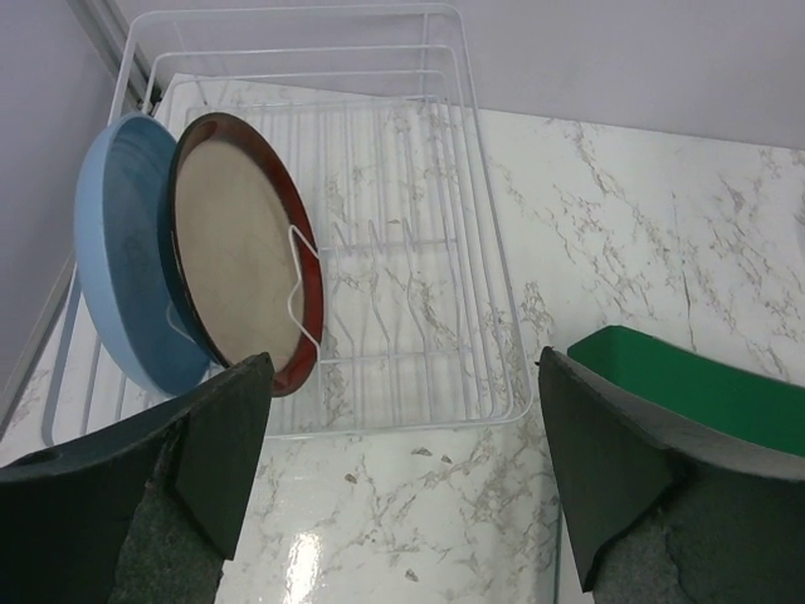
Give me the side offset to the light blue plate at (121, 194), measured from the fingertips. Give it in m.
0.202 m to the left
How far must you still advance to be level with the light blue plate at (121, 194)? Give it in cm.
19.9 cm
